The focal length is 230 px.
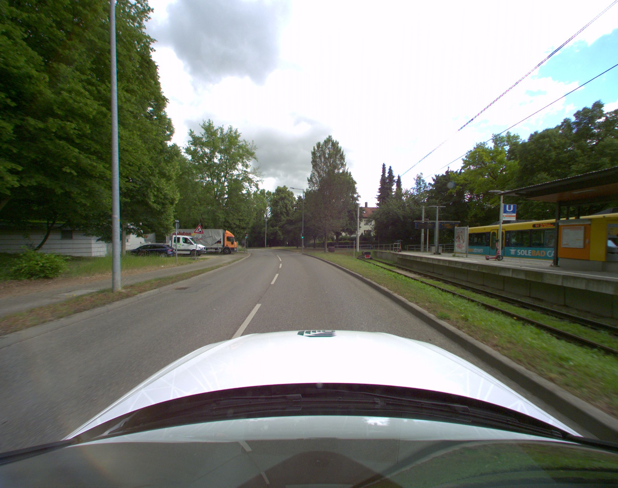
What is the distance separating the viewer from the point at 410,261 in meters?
20.1

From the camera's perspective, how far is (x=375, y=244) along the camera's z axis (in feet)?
137

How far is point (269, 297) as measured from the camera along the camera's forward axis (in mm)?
6684

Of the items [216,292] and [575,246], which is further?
[575,246]

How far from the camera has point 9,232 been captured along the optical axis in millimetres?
16845

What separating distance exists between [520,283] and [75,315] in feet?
45.6

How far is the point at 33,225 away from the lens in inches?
615

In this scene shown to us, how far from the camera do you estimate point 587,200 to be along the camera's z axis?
898cm

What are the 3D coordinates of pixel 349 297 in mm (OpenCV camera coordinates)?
(1011, 1525, 6505)

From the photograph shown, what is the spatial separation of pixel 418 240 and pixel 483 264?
31689 mm

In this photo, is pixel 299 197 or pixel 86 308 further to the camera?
pixel 299 197

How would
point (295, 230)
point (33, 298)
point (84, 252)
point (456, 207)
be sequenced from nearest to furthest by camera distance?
point (33, 298)
point (84, 252)
point (456, 207)
point (295, 230)

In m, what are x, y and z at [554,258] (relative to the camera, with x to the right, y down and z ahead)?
(10.44, 0.67, 10.01)

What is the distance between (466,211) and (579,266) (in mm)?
33469

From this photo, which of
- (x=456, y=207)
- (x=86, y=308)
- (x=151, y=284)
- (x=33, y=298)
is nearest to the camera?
(x=86, y=308)

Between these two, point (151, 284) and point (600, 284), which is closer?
point (600, 284)

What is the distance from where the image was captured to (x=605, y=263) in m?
8.38

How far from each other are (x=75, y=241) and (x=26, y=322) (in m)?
21.0

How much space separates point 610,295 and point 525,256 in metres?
11.1

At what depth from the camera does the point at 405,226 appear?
137ft

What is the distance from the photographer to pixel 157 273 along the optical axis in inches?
437

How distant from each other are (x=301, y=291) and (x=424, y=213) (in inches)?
1227

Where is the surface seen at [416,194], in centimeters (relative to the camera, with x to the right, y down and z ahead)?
(1929, -880, 4308)
